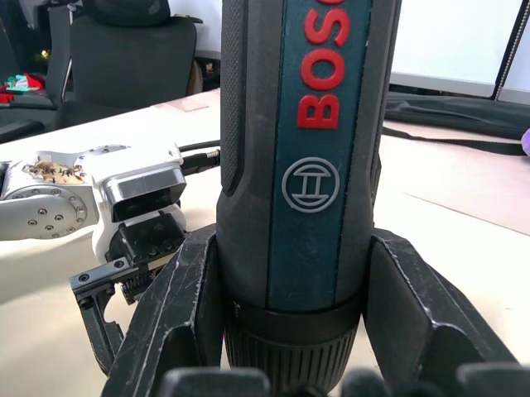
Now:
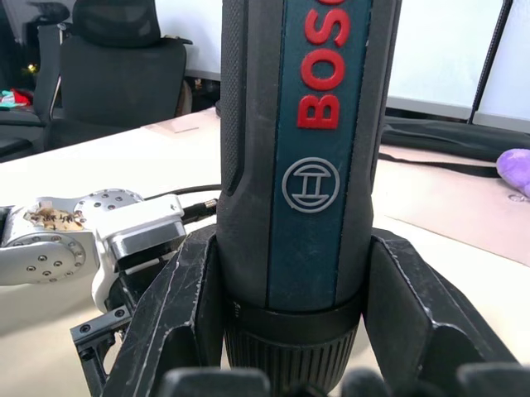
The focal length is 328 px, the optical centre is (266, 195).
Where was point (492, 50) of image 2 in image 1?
[520, 20]
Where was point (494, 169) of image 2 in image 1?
[519, 146]
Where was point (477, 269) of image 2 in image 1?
[500, 247]
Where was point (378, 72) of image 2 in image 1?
on the gripper
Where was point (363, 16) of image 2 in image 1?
on the gripper
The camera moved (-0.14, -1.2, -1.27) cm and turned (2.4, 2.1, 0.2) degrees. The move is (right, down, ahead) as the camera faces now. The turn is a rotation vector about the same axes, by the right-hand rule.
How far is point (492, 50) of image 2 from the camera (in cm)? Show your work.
Match in image 1: (520, 20)
Lens distortion: small
With the camera's turn undone = (520, 20) rotated by (-2.4, -2.1, -0.2) degrees = (496, 41)
Parallax in y = 41 - 50 = -9 px, too small to triangulate
Estimated depth: about 71.5 cm
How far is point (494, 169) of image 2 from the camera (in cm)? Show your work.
Match in image 1: (519, 146)
Lens distortion: small
With the camera's turn undone = (519, 146) rotated by (-2.4, -2.1, -0.2) degrees = (499, 160)
Parallax in y = 160 - 169 = -9 px, too small to triangulate
Estimated depth: about 50.7 cm
